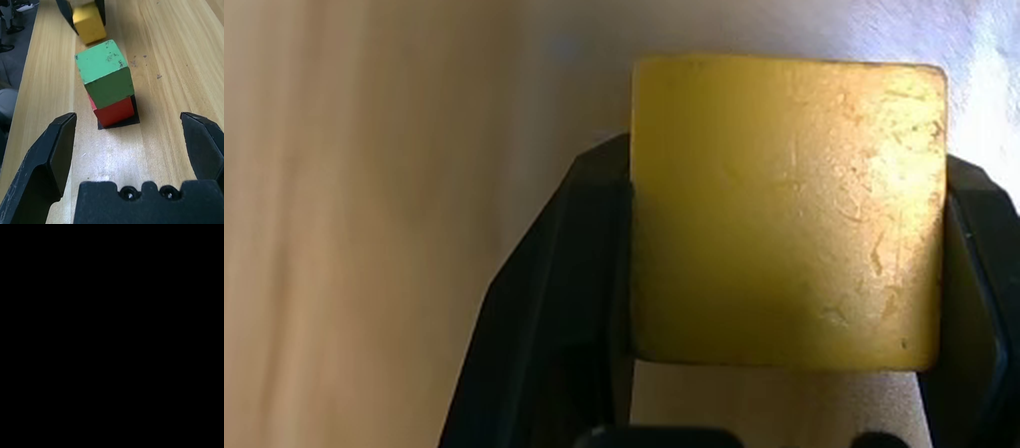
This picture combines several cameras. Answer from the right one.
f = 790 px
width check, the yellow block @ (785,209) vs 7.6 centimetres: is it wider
no
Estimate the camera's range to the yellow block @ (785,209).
Around 9.3 centimetres.
